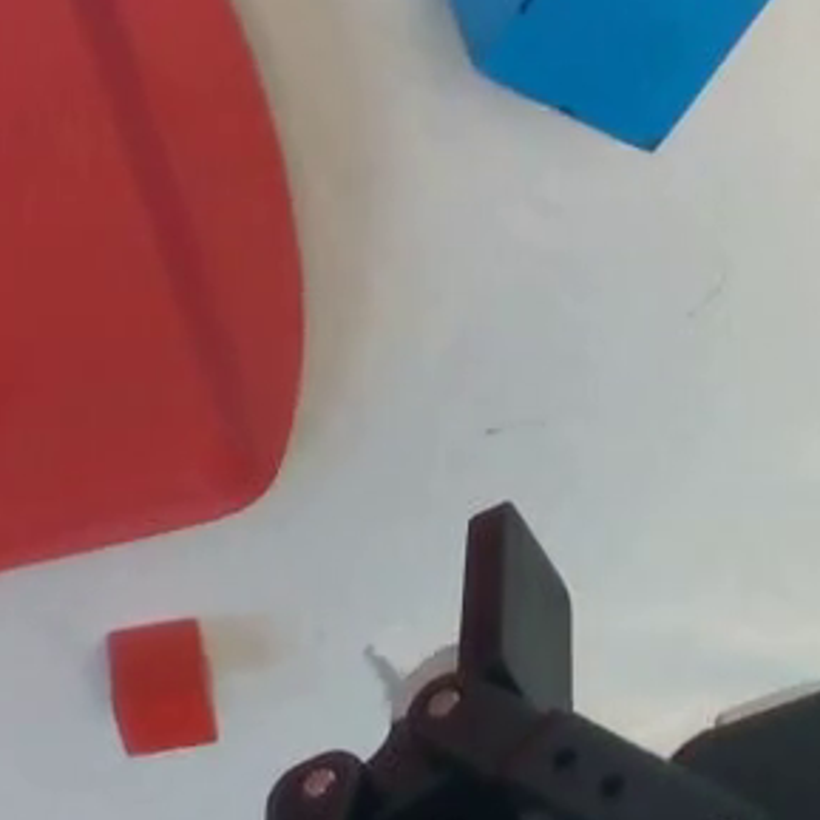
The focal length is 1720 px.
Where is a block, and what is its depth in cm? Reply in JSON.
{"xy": [605, 26], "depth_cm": 35.7}
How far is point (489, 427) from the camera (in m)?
0.514
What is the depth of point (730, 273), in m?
0.489
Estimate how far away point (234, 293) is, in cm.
41.9
